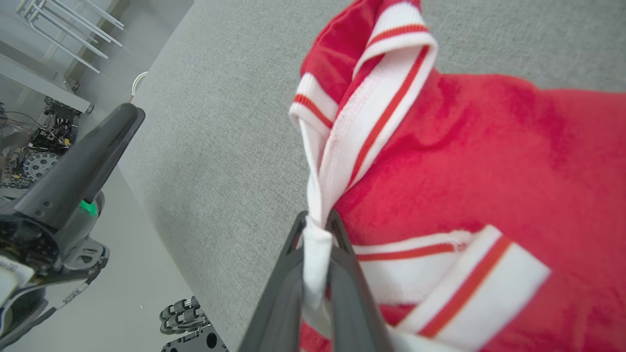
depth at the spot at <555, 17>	12.8 centimetres
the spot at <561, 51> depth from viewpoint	12.1 centimetres
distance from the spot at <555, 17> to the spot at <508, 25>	2.7 centimetres
